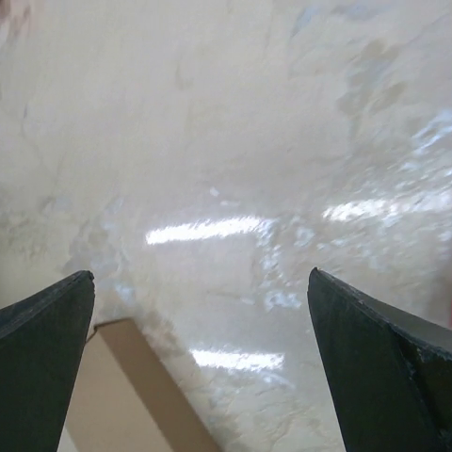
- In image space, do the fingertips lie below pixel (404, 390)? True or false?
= false
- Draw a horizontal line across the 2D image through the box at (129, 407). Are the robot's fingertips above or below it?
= above
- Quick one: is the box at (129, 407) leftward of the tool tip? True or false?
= true
